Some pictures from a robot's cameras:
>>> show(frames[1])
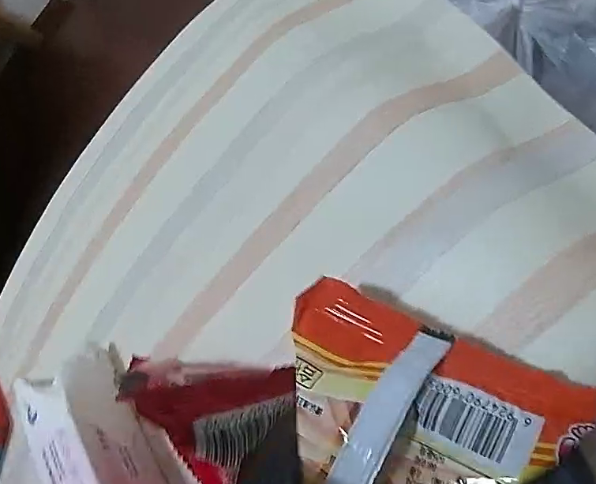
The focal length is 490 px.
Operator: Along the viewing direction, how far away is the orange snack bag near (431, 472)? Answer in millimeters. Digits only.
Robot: 94
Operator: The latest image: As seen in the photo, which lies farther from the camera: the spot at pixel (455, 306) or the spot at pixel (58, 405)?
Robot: spot at pixel (58, 405)
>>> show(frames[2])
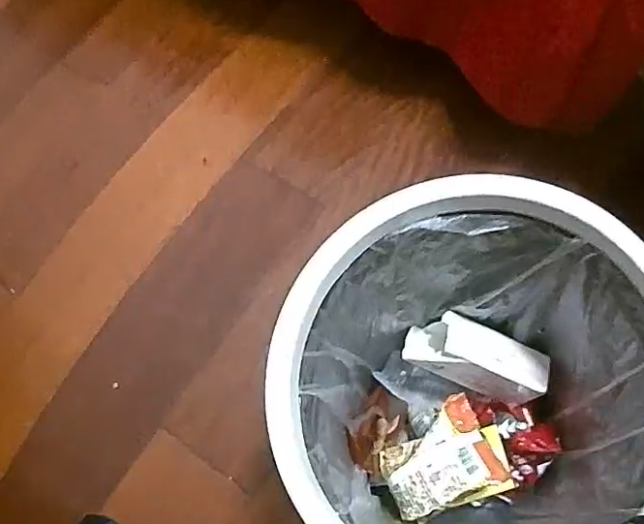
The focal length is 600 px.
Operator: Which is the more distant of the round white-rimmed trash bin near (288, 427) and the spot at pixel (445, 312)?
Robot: spot at pixel (445, 312)
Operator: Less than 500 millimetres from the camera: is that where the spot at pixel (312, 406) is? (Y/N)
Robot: Y
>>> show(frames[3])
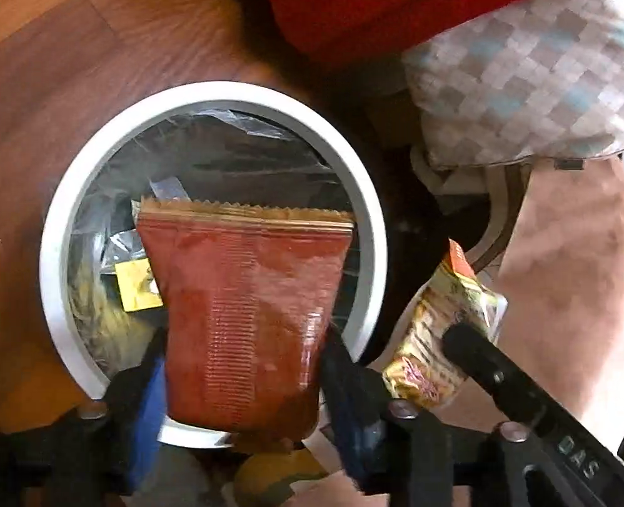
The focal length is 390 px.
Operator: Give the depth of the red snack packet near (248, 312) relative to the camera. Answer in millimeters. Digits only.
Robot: 107
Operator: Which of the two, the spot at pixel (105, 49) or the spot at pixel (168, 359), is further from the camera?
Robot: spot at pixel (105, 49)
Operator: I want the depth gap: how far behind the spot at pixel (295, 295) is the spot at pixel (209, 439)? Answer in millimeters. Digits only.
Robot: 131
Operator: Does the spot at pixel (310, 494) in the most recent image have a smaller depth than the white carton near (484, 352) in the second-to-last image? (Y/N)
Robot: Y
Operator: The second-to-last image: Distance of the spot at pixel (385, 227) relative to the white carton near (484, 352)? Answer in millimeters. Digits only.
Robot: 165
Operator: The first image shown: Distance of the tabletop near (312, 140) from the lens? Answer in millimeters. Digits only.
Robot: 181
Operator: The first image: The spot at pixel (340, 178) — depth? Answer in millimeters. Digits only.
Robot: 169
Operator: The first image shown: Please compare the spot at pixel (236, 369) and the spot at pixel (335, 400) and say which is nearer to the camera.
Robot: spot at pixel (335, 400)
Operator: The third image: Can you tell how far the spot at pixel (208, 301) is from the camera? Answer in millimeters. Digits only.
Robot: 109
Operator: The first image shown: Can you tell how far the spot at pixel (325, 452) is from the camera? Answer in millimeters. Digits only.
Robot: 101
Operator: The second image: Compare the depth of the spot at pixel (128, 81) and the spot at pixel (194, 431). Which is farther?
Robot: spot at pixel (128, 81)
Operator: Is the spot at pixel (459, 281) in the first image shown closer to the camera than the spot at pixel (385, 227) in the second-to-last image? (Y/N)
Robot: Y
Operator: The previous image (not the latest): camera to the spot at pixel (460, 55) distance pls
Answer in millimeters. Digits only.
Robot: 611
